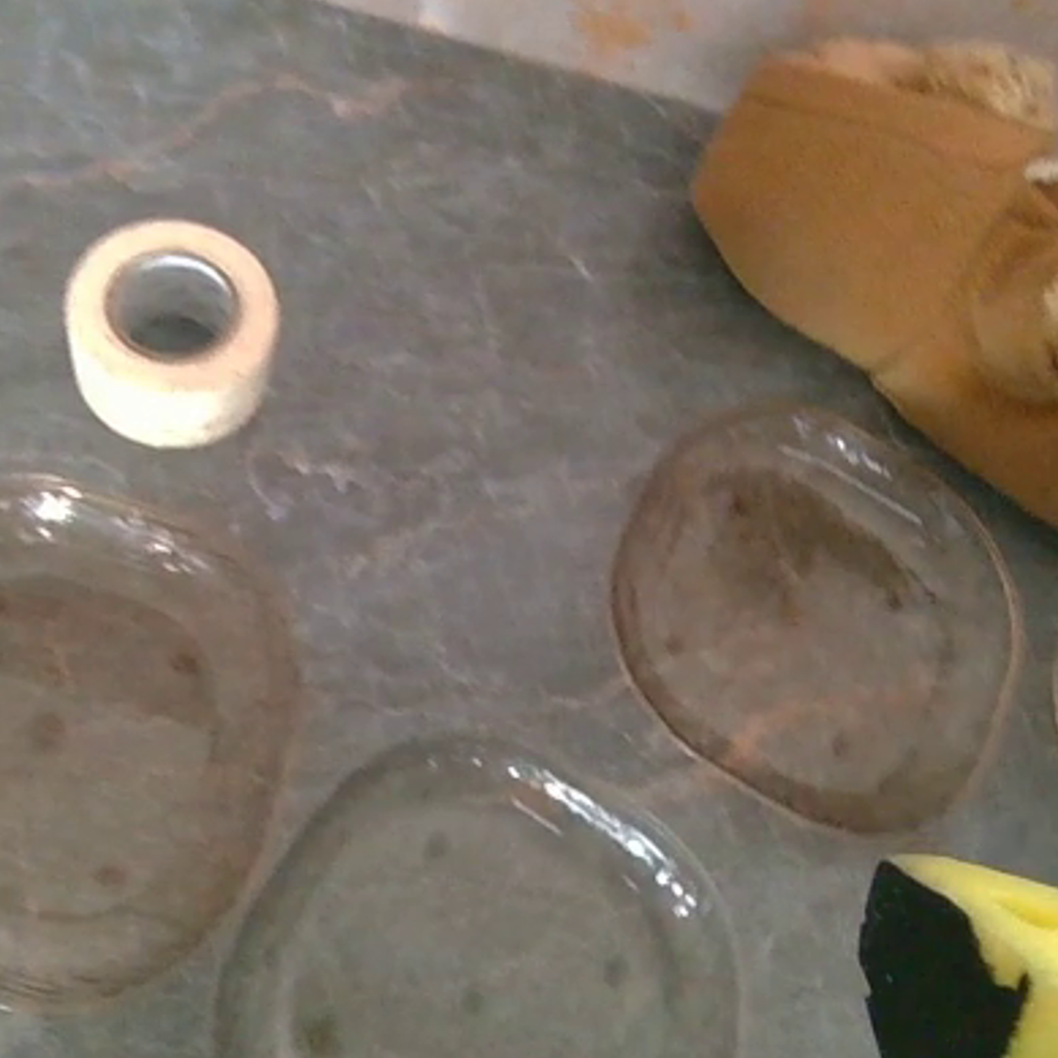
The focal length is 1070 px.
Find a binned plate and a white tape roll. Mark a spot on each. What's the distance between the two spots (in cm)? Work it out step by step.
Binned plate: pixel (811, 599), depth: about 38.3 cm
White tape roll: pixel (169, 300), depth: about 36.9 cm
Offset in the image plane: about 25.0 cm
Depth offset = 38.3 - 36.9 = 1.4 cm
Distance = sqrt(offset in the image plane^2 + depth offset^2) = sqrt(25.0^2 + 1.4^2) = 25.0 cm
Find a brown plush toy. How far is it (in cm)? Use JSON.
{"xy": [885, 191], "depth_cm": 35.7}
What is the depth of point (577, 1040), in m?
0.31
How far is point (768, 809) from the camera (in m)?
0.35
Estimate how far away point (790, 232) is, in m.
0.38
